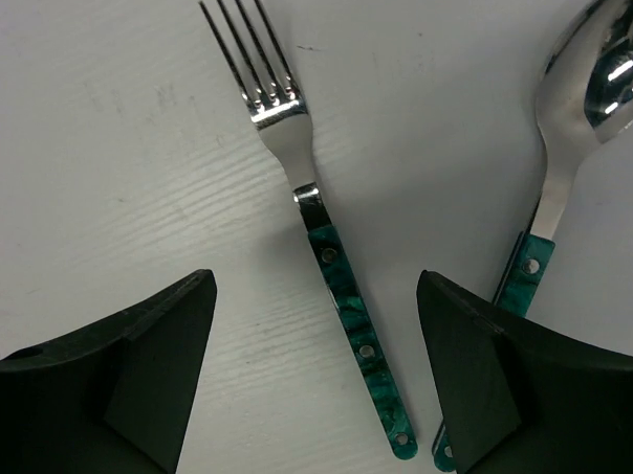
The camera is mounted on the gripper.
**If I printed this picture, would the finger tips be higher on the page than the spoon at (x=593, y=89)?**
No.

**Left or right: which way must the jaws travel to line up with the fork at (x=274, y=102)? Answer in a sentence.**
I'm going with left.

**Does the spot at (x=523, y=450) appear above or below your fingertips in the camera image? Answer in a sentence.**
The spot at (x=523, y=450) appears below the fingertips in the camera image.

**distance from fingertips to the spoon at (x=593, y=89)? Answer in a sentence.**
I'd put it at 12.2 centimeters.

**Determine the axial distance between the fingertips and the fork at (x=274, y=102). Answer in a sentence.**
I'd say 7.2 centimeters.

